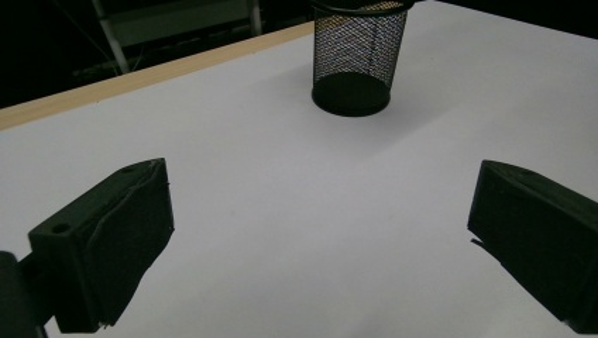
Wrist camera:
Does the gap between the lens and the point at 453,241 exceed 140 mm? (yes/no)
Yes

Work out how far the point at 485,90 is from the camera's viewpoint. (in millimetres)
About 336 mm

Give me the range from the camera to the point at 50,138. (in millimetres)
About 288 mm

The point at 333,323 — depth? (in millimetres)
About 165 mm

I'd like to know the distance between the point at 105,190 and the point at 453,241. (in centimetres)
About 20.1 cm

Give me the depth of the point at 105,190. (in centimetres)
About 7.1 cm

